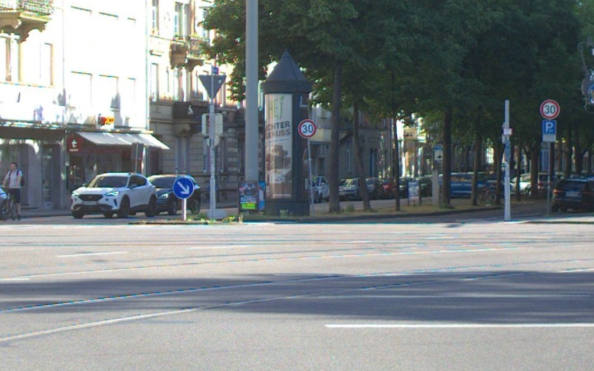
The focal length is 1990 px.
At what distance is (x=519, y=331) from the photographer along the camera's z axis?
16770 millimetres

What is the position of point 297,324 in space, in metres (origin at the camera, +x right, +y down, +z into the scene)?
(0.01, 1.19, 17.19)

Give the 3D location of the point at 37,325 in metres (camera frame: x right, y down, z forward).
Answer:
(-2.18, 1.17, 16.70)

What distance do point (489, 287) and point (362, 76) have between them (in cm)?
5201

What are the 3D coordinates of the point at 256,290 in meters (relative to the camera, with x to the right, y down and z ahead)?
(-0.43, 1.11, 21.14)

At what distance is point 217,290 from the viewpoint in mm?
21145

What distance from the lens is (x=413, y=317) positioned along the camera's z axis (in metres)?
17.9

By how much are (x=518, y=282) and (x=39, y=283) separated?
541 centimetres

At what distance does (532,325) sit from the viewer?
56.9ft

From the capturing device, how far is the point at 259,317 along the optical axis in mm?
17721

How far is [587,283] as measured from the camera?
22.5m

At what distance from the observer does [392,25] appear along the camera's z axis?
236 ft

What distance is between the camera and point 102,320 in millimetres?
17307

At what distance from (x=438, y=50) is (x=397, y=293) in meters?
49.2

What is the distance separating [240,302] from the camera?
19414 millimetres
